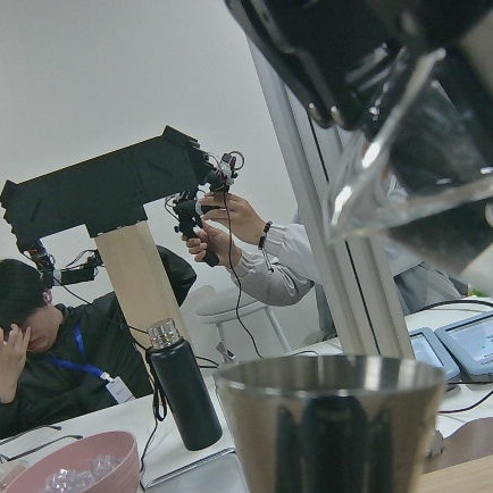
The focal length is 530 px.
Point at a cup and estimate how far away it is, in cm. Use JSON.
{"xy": [332, 431], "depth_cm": 13.5}
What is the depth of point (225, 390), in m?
0.147
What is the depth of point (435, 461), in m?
0.490
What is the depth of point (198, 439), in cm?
89.9
